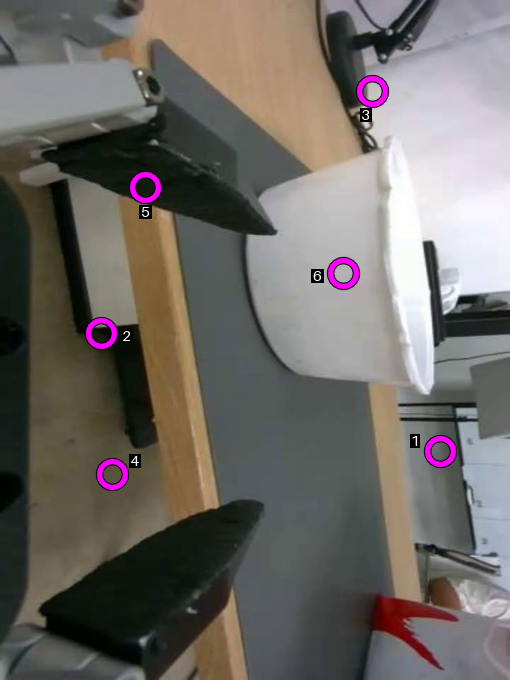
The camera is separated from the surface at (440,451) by 307 cm.
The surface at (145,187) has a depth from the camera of 10 cm.
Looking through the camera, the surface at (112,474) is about 120 cm away.
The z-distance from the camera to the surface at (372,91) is 81 cm.
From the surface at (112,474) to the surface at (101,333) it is 49 cm.
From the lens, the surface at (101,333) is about 121 cm away.
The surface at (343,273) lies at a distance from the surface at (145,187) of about 17 cm.
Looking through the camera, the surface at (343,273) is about 26 cm away.
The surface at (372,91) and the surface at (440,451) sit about 296 cm from each other.
